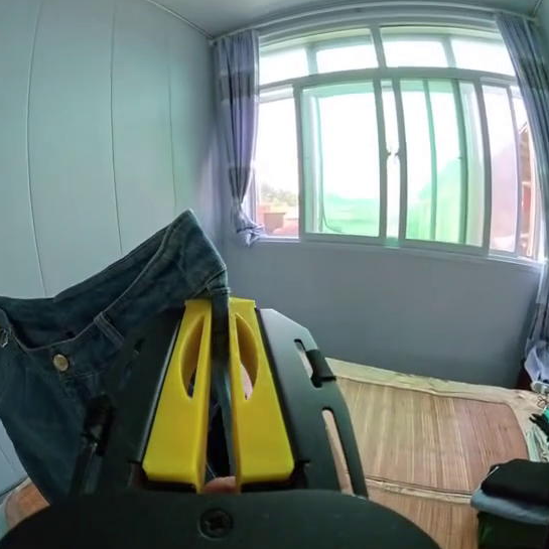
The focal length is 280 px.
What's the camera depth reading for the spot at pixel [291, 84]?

Approximately 2.72 m.

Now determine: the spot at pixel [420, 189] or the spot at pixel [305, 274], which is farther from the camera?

The spot at pixel [305, 274].

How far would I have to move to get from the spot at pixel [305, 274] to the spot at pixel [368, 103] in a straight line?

Approximately 1.83 m.

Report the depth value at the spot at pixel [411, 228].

Approximately 2.50 m.

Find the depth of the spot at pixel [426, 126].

Approximately 2.28 m.

